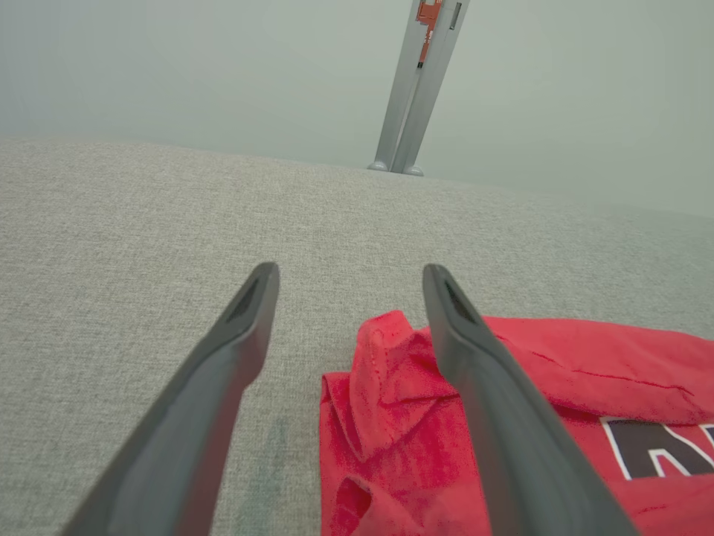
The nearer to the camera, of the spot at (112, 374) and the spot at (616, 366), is the spot at (112, 374).
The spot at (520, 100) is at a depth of 612 mm.
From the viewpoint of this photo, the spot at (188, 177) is 283 mm away.
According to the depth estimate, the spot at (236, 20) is 490 mm from the camera.
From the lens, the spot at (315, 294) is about 209 mm away.
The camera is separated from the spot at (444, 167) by 688 mm.
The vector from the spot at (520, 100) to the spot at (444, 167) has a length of 164 mm.
